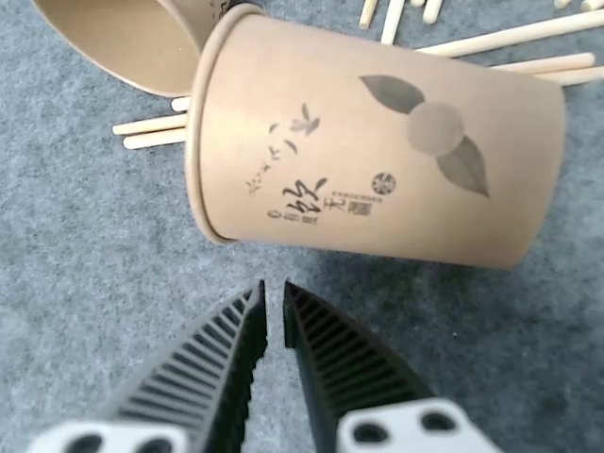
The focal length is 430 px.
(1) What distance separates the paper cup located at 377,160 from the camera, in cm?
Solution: 9.1
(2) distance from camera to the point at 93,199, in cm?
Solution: 18.3
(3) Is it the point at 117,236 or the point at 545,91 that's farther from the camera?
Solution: point at 117,236
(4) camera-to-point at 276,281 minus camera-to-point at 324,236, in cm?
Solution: 4.9
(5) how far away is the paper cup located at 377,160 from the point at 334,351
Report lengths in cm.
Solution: 4.3
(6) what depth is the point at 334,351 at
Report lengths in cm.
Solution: 9.4
